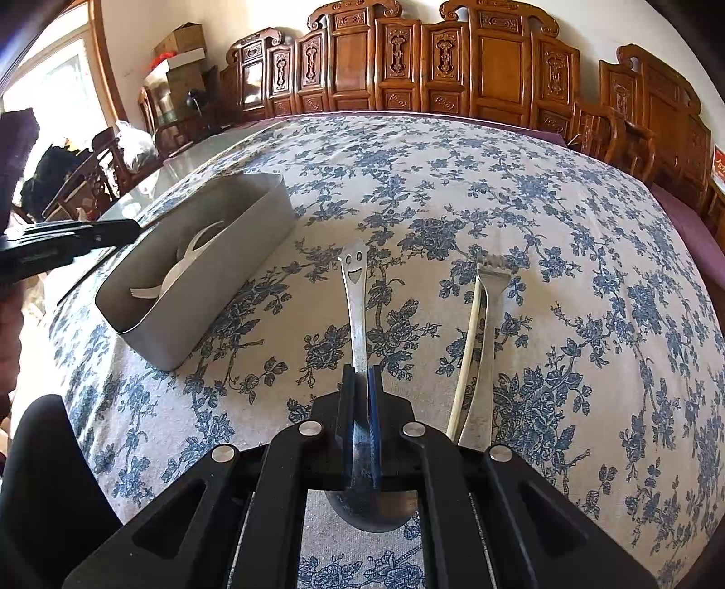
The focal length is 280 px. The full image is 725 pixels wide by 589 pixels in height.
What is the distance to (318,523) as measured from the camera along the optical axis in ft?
0.36

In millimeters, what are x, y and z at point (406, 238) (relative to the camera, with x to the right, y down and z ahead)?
(40, -60, 241)

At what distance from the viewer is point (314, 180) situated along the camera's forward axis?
0.34 m

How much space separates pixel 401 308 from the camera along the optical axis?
0.639 ft

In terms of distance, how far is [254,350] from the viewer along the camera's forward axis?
18.5 centimetres

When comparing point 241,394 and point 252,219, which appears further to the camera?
point 252,219

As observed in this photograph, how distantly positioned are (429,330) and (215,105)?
214.3 centimetres

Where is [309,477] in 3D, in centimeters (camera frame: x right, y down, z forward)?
(-1.4, 4.7, 6.6)

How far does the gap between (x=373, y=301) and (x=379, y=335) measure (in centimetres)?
2.8

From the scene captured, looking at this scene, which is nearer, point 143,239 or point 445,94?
point 143,239

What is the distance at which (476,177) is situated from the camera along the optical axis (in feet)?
1.02

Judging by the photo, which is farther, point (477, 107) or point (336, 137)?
point (477, 107)

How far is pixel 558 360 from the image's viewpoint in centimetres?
15.1

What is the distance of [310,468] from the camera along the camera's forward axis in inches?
2.66

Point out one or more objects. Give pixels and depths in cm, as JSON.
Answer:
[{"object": "metal spoon", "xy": [355, 299], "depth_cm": 14.1}, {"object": "bin", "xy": [225, 253], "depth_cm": 19.9}, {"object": "white chopstick", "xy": [469, 345], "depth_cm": 16.6}, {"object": "metal fork", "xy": [488, 325], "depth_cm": 17.5}]

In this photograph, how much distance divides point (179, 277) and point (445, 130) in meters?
0.52

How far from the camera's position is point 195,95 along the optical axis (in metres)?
1.17

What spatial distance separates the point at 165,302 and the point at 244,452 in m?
0.14
